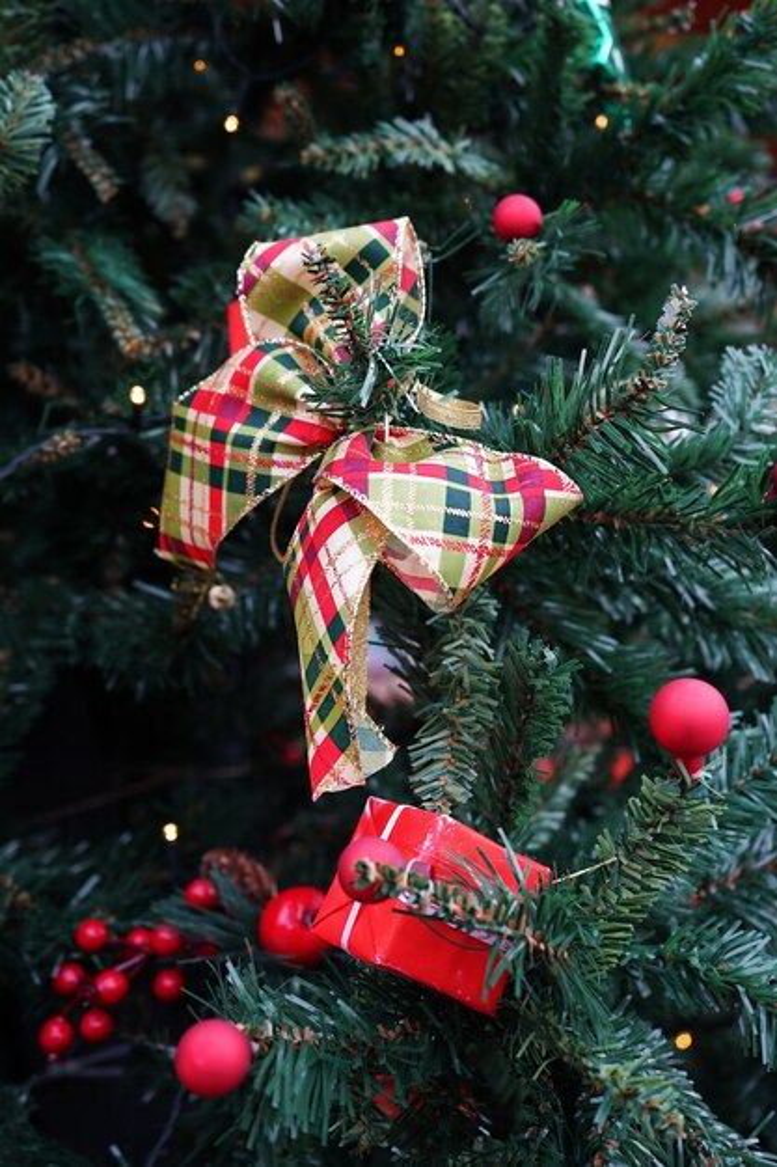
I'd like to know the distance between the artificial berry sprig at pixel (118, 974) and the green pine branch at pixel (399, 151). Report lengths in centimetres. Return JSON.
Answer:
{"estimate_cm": 44.7}
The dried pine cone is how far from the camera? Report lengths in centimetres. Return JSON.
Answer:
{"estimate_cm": 88.5}
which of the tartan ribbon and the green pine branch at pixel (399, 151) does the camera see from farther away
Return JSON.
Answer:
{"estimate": "green pine branch"}
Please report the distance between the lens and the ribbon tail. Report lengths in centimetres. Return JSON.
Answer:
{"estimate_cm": 67.1}
